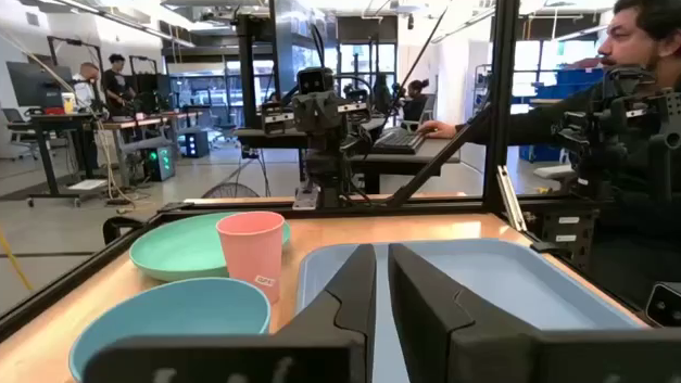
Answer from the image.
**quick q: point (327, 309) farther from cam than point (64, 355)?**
No.

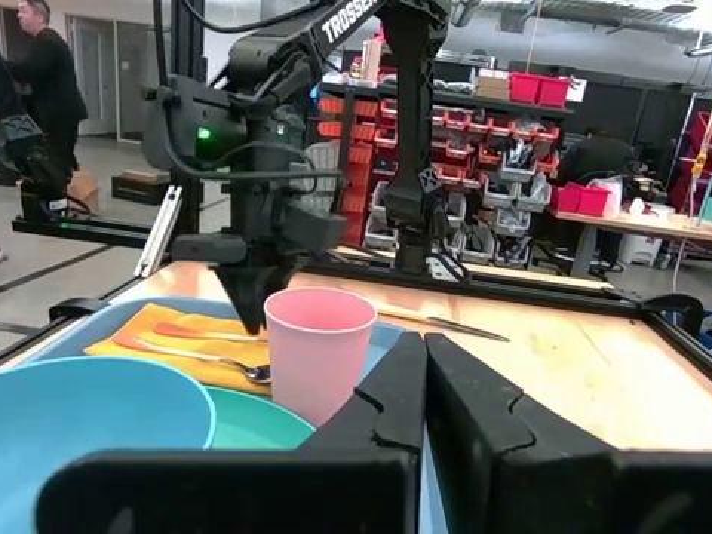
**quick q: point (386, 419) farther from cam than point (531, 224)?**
No.

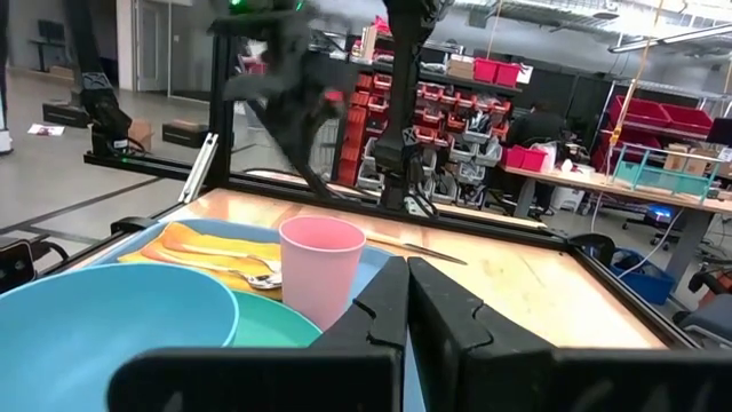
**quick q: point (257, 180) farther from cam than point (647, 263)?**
No.

